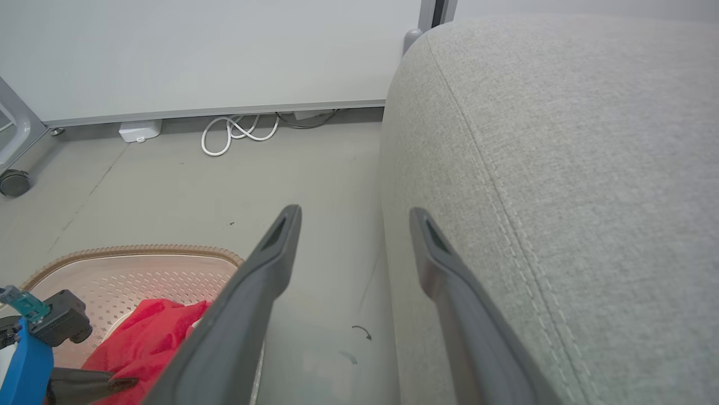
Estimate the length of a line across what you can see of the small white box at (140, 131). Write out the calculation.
True size ~ 9.8 cm
Edge pixels: (120, 133), (160, 130)
Apparent size = sqrt((160 - 120)**2 + (133 - 130)**2) = 40 px
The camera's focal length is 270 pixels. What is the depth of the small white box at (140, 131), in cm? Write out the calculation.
Depth = focal length * true size / apparent size = 270 * 9.8 / 40 = 66.2 cm
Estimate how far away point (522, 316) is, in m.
0.119
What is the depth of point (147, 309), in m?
0.383
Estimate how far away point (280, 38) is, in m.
0.561
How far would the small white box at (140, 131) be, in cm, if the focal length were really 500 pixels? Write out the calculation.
Depth = focal length * true size / apparent size = 500 * 9.8 / 40 = 122.5 cm
